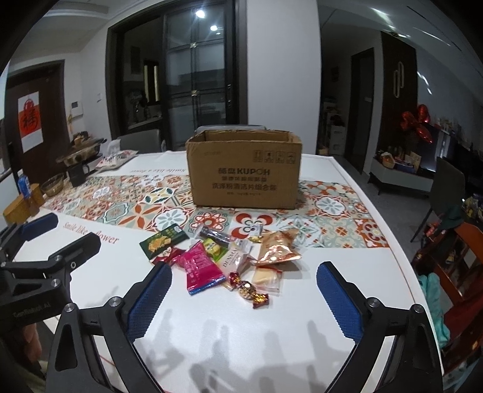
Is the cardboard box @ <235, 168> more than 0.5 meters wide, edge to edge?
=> Nope
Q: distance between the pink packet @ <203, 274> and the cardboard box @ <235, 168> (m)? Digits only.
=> 0.21
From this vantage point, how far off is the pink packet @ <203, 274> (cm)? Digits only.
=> 25
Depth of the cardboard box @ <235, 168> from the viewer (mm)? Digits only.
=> 365
